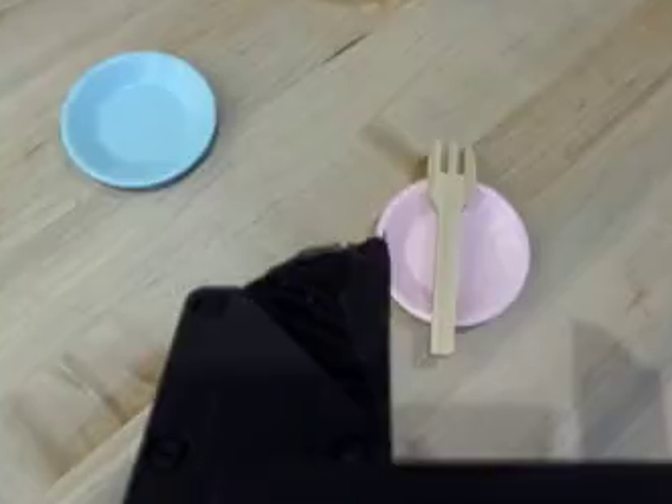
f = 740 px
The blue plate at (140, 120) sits 393 mm from the camera.
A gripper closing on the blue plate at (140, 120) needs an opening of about 80 mm.
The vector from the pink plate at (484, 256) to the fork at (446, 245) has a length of 21 mm.
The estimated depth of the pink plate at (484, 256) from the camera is 378 mm.
